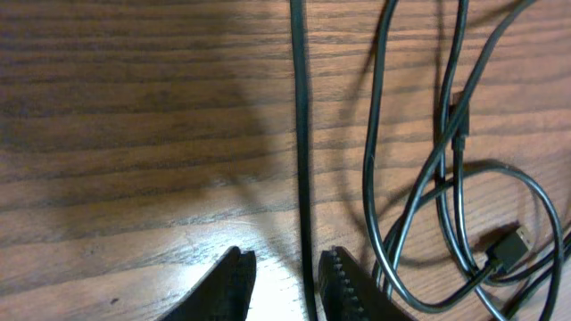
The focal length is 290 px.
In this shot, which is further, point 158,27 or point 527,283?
point 527,283

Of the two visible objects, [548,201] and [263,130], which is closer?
[263,130]

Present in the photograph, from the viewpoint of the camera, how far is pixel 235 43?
4.70 inches

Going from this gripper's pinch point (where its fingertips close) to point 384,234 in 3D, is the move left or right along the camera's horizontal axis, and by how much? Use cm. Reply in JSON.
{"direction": "right", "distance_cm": 5.3}

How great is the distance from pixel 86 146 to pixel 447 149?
17.6 cm

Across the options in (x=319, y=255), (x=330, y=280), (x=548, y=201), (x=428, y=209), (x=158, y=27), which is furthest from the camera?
(x=548, y=201)

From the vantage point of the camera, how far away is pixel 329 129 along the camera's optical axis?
0.454 ft

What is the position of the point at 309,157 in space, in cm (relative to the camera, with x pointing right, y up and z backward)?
(1.0, 0.2, -13.6)

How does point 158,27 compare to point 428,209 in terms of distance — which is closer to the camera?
point 158,27

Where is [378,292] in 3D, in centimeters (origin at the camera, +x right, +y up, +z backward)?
(2.0, -3.0, -6.5)

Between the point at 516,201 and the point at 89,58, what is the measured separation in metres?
0.25

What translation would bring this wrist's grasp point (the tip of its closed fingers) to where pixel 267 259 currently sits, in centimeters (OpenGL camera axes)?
(-0.8, -1.2, -3.8)

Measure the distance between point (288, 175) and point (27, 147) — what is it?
97mm

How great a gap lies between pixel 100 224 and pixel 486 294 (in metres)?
0.21

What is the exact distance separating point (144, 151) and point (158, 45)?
0.134 ft

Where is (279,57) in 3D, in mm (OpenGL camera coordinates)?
(-4, 45, -127)

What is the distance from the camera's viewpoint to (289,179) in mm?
133

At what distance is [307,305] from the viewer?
143 millimetres

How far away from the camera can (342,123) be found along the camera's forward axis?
140 mm

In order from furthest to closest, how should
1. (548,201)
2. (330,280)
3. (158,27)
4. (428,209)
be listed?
(548,201) > (428,209) > (158,27) > (330,280)

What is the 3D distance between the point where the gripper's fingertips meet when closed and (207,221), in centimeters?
4.3

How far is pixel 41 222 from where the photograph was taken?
0.334 feet

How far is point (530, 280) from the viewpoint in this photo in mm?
205

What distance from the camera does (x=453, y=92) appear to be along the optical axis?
0.538ft

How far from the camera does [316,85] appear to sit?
13.4 centimetres

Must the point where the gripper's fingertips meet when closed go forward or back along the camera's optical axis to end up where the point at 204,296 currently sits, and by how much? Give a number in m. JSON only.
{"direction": "back", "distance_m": 0.033}
